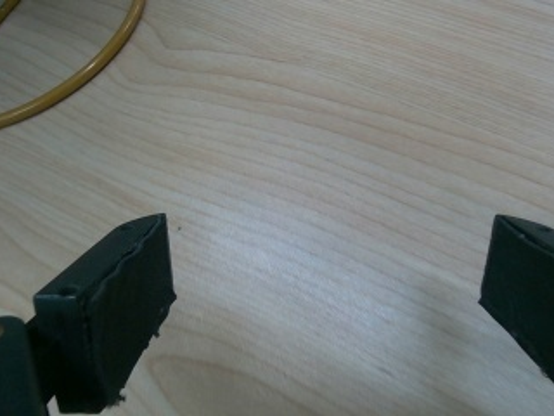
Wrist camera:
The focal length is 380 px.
Operator: Range to the spot at pixel (47,45)?
Robot: About 20.9 centimeters.
Operator: how far is it the spot at pixel (47,45) to the spot at pixel (315,318)
Robot: About 20.2 centimeters.
Operator: How far does the spot at pixel (193,49) lie from the point of view of this shot?
Robot: About 19.5 centimeters.
Operator: Depth estimate for the spot at pixel (523,110), please.
Robot: About 15.8 centimeters.
Operator: the spot at pixel (236,380) further than 7 centimeters from cam
Robot: Yes.
Operator: From the viewpoint of this shot, is the spot at pixel (83,103) under 12 centimeters away?
Robot: No.
